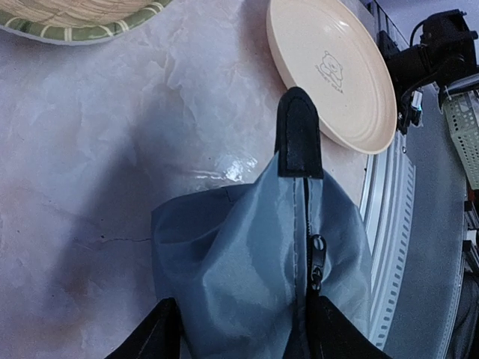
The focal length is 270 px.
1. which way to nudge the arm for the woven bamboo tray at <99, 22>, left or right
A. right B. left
B. left
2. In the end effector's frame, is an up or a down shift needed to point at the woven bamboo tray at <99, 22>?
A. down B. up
B. up
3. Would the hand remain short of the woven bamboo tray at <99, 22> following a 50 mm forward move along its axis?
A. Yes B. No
A. Yes
